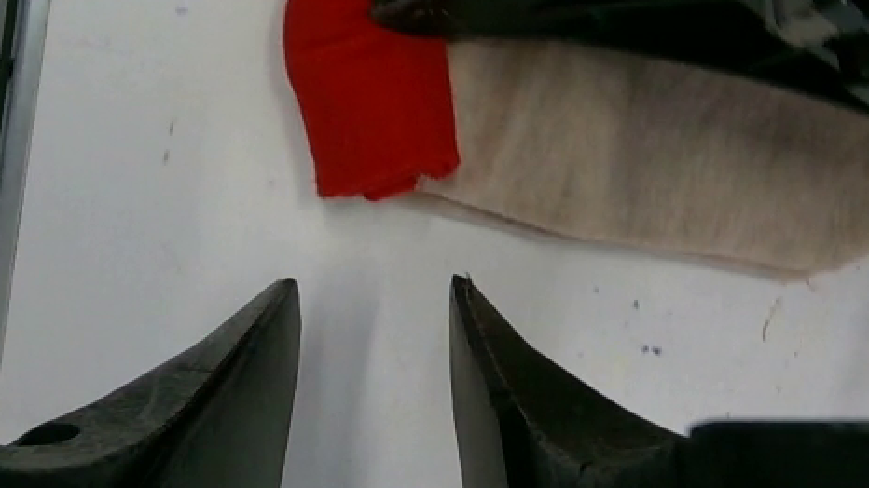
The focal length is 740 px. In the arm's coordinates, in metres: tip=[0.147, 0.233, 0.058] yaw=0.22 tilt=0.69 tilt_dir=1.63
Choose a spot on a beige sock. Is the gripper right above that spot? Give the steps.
Beige sock: pixel (588, 144)
Going straight down, the gripper lands at: (355, 238)
Offset right in the picture: about 0.065 m
Offset up in the picture: about 0.024 m
Picture right, in the arm's axes = (cos(yaw), sin(yaw)) = (cos(0.22), sin(0.22)) = (0.976, 0.218)
Picture up, in the arm's axes = (-sin(yaw), cos(yaw)) = (-0.218, 0.976)
Move = offset right * picture right + offset up * picture up = 0.065 * (0.976, 0.218) + 0.024 * (-0.218, 0.976) = (0.058, 0.038) m
Goal = tip + move = (0.147, 0.233) + (0.058, 0.038) = (0.205, 0.271) m
Length of the move = sqrt(0.058^2 + 0.038^2) = 0.069 m
Lined up (within 0.02 m)? 0.069 >= 0.02, so no
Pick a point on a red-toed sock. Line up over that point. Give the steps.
Red-toed sock: pixel (372, 84)
Going straight down, the gripper lands at: (355, 238)
Offset right in the picture: about 0.004 m
Offset up in the picture: about 0.042 m
Picture right, in the arm's axes = (cos(yaw), sin(yaw)) = (cos(0.22), sin(0.22)) = (0.976, 0.218)
Picture up, in the arm's axes = (-sin(yaw), cos(yaw)) = (-0.218, 0.976)
Move = offset right * picture right + offset up * picture up = 0.004 * (0.976, 0.218) + 0.042 * (-0.218, 0.976) = (-0.005, 0.042) m
Goal = tip + move = (0.147, 0.233) + (-0.005, 0.042) = (0.142, 0.275) m
Length of the move = sqrt((-0.005)^2 + 0.042^2) = 0.042 m
Lined up before moving (within 0.02 m)? 0.042 >= 0.02, so no
